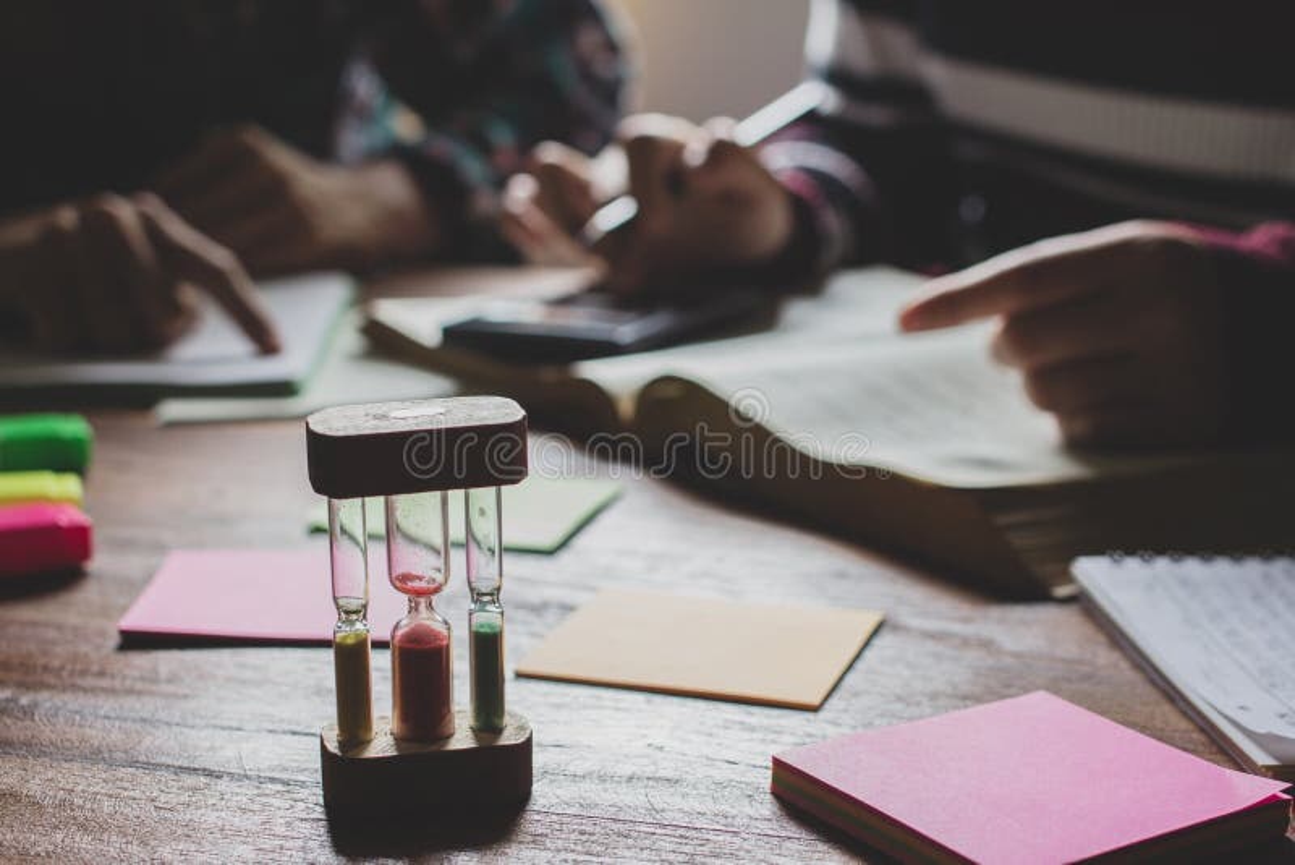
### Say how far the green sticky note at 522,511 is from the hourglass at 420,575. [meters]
0.157

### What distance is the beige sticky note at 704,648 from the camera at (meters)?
0.489

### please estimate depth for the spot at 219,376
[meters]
0.706

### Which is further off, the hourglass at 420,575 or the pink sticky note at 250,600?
pink sticky note

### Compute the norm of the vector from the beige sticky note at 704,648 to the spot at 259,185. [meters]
0.527

